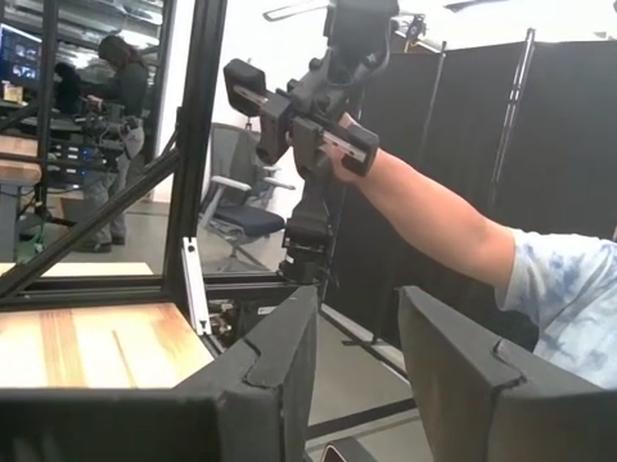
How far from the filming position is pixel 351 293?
2656 mm

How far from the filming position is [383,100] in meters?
2.37

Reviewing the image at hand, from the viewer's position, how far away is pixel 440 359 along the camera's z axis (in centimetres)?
7.8

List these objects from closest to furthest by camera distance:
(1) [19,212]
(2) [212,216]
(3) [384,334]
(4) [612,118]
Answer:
1. (4) [612,118]
2. (1) [19,212]
3. (3) [384,334]
4. (2) [212,216]

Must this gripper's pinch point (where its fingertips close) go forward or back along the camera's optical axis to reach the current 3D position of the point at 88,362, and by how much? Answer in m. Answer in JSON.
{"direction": "forward", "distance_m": 0.355}

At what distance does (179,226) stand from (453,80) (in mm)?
1807

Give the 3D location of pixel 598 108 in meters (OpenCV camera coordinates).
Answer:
(1.087, -0.461, 1.512)

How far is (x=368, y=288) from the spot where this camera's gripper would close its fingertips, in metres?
2.48

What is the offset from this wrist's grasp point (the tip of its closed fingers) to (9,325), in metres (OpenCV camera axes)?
(-0.373, 0.094, 0.398)

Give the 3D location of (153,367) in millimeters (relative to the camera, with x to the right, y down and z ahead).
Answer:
(-176, 156, 478)

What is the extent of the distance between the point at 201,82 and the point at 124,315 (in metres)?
0.34

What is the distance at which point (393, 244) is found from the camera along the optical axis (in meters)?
2.38

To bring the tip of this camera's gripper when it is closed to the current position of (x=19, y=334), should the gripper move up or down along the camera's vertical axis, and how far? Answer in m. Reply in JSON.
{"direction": "down", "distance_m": 0.101}

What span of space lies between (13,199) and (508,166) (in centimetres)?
203.7

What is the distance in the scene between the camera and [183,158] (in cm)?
60.3

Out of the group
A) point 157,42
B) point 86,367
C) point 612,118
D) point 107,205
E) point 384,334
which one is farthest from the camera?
point 157,42

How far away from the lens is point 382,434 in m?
1.68

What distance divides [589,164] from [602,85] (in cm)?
29.8

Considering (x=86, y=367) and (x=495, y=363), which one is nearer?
(x=495, y=363)

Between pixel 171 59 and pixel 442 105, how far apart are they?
2.60 metres

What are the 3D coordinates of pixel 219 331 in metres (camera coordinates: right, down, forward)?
(-0.150, 0.170, 0.706)

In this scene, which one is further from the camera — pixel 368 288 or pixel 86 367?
pixel 368 288

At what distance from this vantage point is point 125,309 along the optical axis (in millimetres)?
603

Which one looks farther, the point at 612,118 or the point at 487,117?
the point at 487,117

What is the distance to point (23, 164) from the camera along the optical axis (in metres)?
1.67

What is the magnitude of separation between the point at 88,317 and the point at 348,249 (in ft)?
7.19

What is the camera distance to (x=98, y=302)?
1.957 feet
